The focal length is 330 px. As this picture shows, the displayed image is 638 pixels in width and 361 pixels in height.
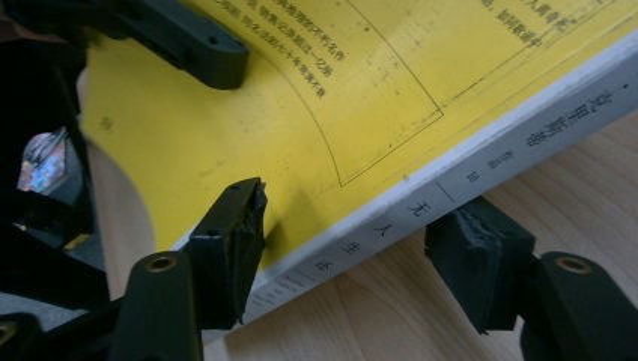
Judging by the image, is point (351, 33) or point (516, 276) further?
point (351, 33)

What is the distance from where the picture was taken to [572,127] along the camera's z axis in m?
0.078

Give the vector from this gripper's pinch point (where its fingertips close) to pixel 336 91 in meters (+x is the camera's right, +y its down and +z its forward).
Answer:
(-0.002, -0.039, 0.000)

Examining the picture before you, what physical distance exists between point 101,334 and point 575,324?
0.087 m

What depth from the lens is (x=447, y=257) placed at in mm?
89

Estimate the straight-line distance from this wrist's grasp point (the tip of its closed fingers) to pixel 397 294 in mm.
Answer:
61

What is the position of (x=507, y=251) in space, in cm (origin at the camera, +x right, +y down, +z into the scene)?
(4.2, 1.6, 7.1)

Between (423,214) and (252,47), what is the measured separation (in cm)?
8.5

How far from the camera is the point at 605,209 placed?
13.1 cm

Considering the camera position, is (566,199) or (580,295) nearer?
(580,295)

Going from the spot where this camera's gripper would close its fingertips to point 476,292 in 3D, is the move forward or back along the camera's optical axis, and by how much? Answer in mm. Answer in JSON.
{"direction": "back", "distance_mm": 33}

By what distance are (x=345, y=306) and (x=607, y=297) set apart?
10.7 cm

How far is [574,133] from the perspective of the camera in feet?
0.260

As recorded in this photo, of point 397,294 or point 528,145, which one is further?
point 397,294

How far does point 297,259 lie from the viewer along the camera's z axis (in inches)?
4.22

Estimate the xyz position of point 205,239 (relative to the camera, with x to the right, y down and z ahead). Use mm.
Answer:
(-22, 12, 64)

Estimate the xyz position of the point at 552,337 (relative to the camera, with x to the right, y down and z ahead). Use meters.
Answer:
(0.046, 0.031, 0.064)

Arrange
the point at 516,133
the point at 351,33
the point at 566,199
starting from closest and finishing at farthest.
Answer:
1. the point at 516,133
2. the point at 351,33
3. the point at 566,199

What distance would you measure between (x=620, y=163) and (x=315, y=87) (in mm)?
133

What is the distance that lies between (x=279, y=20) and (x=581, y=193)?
141mm

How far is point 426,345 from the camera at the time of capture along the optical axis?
134 millimetres

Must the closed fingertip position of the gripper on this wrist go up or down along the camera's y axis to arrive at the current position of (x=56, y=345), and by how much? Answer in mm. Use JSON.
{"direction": "down", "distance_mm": 21}

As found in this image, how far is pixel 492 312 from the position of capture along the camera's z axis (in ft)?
0.250

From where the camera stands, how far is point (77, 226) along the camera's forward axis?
1.196 metres

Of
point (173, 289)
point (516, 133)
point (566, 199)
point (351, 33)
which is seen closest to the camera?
point (173, 289)

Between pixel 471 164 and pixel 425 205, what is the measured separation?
17 mm

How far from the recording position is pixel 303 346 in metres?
0.152
